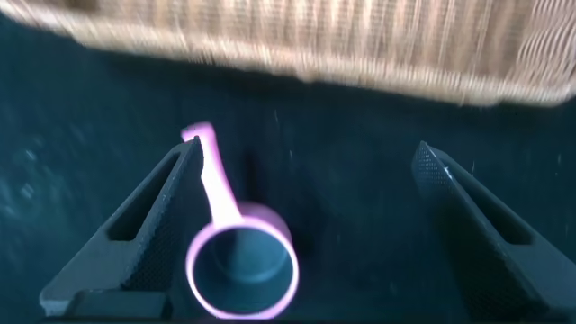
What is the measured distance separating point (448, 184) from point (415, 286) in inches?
9.29

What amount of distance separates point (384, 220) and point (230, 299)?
0.525ft

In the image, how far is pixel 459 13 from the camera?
0.799 feet

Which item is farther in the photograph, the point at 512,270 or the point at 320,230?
the point at 320,230

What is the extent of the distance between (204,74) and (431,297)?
0.309 metres

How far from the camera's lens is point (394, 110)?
10.32 inches

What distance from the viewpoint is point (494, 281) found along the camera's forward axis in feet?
0.250

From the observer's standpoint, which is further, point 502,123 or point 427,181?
point 502,123

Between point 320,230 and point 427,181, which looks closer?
point 427,181

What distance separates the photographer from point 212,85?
257 millimetres

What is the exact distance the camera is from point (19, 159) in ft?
0.873

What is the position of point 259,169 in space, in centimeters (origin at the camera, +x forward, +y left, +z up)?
(27.0, 2.4, -0.4)

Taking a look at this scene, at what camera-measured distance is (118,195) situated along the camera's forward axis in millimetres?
273

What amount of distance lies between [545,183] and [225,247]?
313 mm

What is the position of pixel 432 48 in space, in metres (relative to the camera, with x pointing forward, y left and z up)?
(0.248, -0.125, 0.100)

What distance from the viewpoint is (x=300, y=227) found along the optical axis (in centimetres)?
28.1

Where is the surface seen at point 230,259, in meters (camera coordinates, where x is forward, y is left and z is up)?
(0.285, 0.054, -0.092)

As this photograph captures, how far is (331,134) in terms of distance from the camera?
26.5 centimetres

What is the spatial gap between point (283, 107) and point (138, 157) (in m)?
0.141

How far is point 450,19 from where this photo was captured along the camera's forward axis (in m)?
0.244

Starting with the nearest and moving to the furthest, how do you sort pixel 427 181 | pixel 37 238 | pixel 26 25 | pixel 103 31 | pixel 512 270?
pixel 512 270 < pixel 427 181 < pixel 103 31 < pixel 26 25 < pixel 37 238

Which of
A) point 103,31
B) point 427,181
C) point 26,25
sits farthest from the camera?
point 26,25

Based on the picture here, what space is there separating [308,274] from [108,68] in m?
0.265
